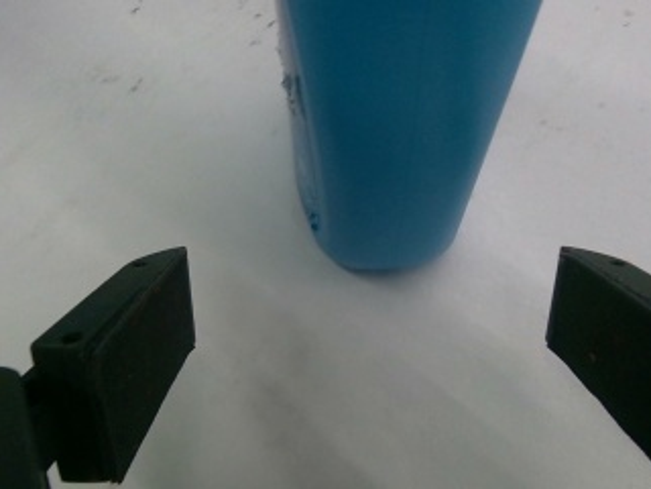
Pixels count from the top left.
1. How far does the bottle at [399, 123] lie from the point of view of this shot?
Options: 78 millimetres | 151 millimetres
78 millimetres
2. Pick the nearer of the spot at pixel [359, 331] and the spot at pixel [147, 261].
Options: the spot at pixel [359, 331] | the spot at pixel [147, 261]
the spot at pixel [147, 261]
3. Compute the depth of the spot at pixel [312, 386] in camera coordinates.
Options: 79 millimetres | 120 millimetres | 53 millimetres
120 millimetres
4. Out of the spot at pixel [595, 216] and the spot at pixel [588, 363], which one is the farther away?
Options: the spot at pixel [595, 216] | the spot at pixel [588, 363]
the spot at pixel [595, 216]
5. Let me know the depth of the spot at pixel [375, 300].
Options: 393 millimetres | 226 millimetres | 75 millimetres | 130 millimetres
130 millimetres
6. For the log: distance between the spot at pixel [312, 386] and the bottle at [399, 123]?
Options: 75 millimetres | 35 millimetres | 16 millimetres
75 millimetres
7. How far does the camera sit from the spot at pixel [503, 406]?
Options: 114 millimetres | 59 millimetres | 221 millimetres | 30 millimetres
114 millimetres
